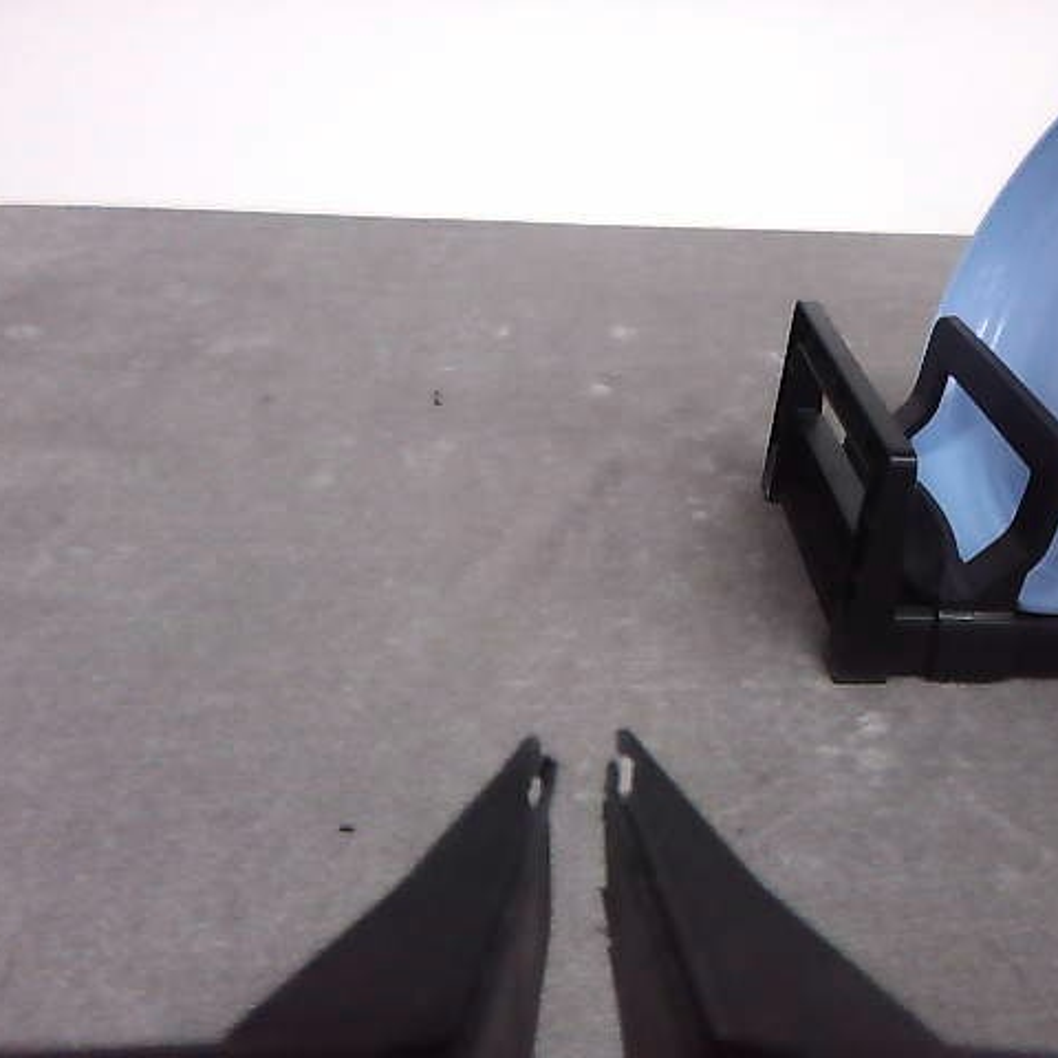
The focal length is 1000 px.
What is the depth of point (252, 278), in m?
0.59
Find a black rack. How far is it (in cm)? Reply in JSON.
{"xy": [911, 611], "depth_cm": 30.9}
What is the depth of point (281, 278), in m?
0.59
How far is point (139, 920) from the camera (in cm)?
23.2
